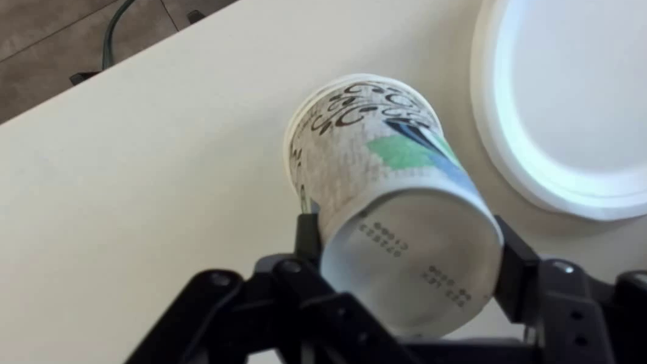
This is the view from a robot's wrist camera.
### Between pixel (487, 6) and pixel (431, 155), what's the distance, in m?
0.166 m

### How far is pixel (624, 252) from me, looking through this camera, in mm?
355 mm

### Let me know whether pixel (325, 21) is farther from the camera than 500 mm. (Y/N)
N

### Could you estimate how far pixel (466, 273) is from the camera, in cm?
15.1 cm

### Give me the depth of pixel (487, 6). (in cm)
27.6 cm

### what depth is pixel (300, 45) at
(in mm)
281 mm

